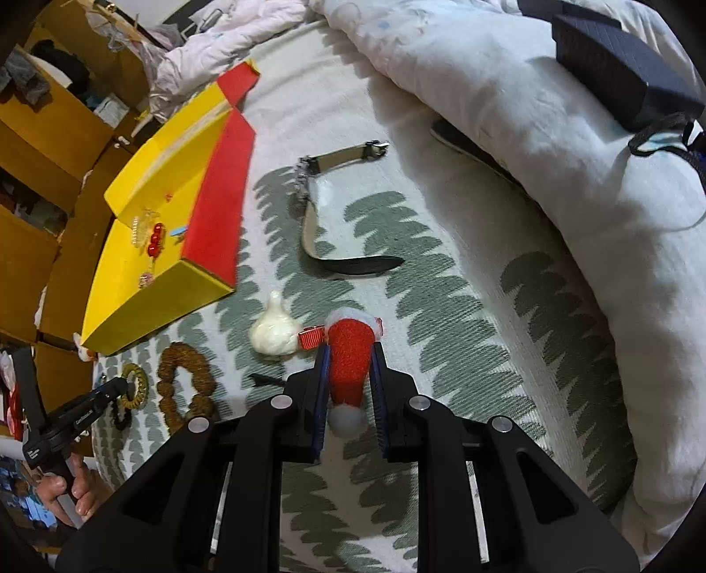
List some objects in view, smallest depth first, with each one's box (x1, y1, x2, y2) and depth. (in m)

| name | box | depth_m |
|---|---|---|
| white blanket | [92, 22, 635, 573] | 0.142 |
| white garlic bulb | [249, 291, 302, 357] | 0.151 |
| brown scrunchie | [156, 342, 216, 435] | 0.196 |
| wristwatch | [294, 140, 404, 275] | 0.199 |
| yellow hair tie | [120, 363, 148, 409] | 0.224 |
| red bead hair tie | [147, 223, 164, 259] | 0.283 |
| yellow red box | [82, 63, 258, 355] | 0.348 |

